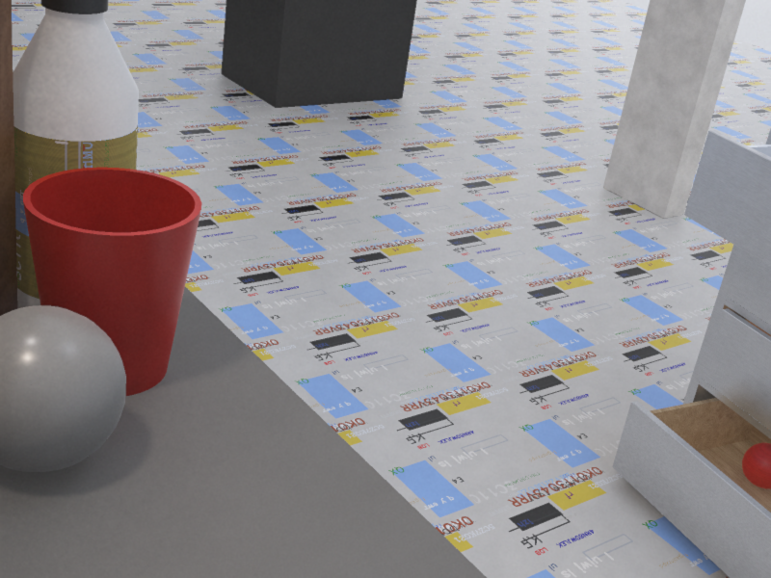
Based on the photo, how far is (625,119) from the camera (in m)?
2.77

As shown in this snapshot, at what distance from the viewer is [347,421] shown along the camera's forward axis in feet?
5.54

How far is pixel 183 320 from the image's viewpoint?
0.55 m

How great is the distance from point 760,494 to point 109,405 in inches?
56.43

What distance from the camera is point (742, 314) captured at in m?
1.57

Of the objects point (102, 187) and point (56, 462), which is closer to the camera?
point (56, 462)

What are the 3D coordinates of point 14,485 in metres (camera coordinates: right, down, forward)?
(-0.148, 0.078, 0.416)

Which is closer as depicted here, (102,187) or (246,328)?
(102,187)

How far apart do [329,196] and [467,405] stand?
915 millimetres

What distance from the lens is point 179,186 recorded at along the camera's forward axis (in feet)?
1.60

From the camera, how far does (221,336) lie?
1.779 ft

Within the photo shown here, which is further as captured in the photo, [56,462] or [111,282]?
[111,282]

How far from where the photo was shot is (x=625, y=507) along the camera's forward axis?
158.6 cm

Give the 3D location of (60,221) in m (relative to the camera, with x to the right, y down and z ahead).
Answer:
(-0.152, -0.032, 0.485)

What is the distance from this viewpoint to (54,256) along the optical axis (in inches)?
17.36

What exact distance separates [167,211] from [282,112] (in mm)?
2637

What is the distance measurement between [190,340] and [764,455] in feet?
4.28

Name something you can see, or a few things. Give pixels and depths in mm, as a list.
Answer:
- ball (56,388): 390 mm
